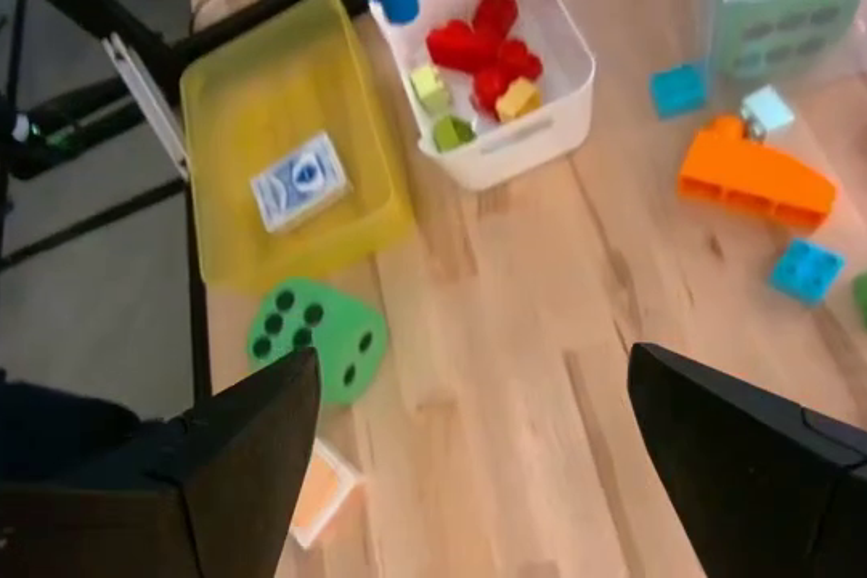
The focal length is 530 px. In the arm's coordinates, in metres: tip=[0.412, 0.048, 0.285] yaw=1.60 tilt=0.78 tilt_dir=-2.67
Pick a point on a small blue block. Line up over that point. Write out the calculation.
Small blue block: at (810, 267)
Going straight down, the gripper lands at: (613, 439)
Error right in the picture ≈ 0.134 m
Error up in the picture ≈ 0.104 m
Picture right, in the arm's axes = (cos(yaw), sin(yaw)) = (cos(1.60), sin(1.60)) = (-0.029, 1.000)
Picture up, in the arm's axes = (-sin(yaw), cos(yaw)) = (-1.000, -0.029)
Move = error right · picture right + error up · picture up = 0.134 · (-0.029, 1.000) + 0.104 · (-1.000, -0.029) = (-0.108, 0.131) m
New position = tip + move = (0.412, 0.048) + (-0.108, 0.131) = (0.304, 0.179) m
Length of the move = √((-0.108)² + 0.131²) = 0.170 m
Lined up already (within 0.02 m)? 0.170 ≥ 0.02, so no
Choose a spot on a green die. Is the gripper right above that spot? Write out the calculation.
Green die: at (309, 315)
Going straight down, the gripper lands at: (613, 439)
Error right in the picture ≈ -0.199 m
Error up in the picture ≈ 0.087 m
Picture right, in the arm's axes = (cos(yaw), sin(yaw)) = (cos(1.60), sin(1.60)) = (-0.029, 1.000)
Picture up, in the arm's axes = (-sin(yaw), cos(yaw)) = (-1.000, -0.029)
Move = error right · picture right + error up · picture up = -0.199 · (-0.029, 1.000) + 0.087 · (-1.000, -0.029) = (-0.081, -0.202) m
New position = tip + move = (0.412, 0.048) + (-0.081, -0.202) = (0.331, -0.154) m
Length of the move = √((-0.081)² + (-0.202)²) = 0.218 m
Lined up (within 0.02 m)? 0.218 ≥ 0.02, so no
